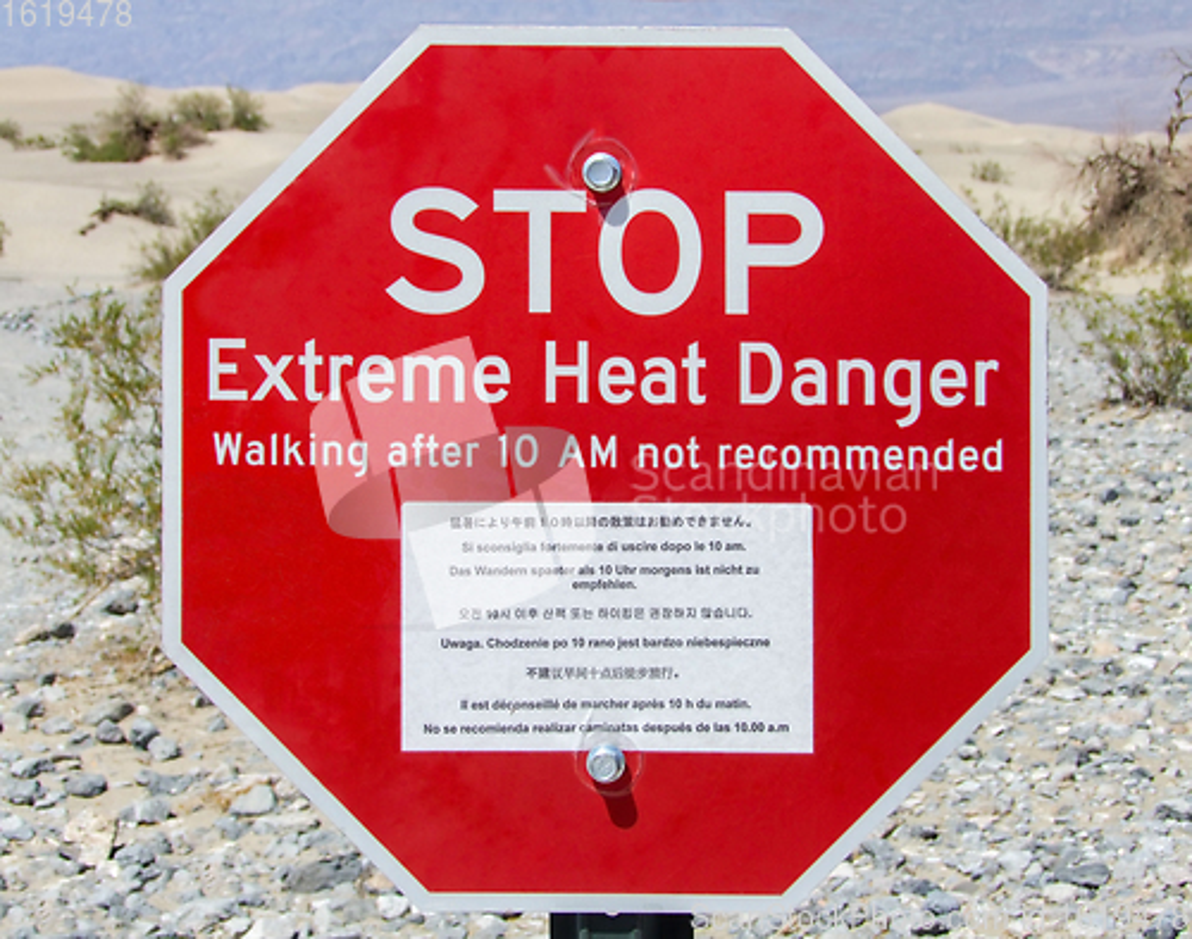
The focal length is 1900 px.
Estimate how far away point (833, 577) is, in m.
0.993
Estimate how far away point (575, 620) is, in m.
0.993
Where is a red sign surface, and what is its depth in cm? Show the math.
Pixel: (609, 451)
Edges: (330, 122), (880, 816)
Apparent size = sqrt((880 - 330)^2 + (816 - 122)^2) = 886 px
Real size: about 46.4 cm
Distance from the camera = focal length * real size / apparent size = 1900 * 46.4 / 886 = 99.5 cm
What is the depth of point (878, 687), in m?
0.992
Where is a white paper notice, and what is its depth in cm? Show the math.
Pixel: (606, 625)
Edges: (406, 625), (811, 630)
Apparent size = sqrt((811 - 406)^2 + (630 - 625)^2) = 405 px
Real size: about 21.2 cm
Distance from the camera = focal length * real size / apparent size = 1900 * 21.2 / 405 = 99.5 cm
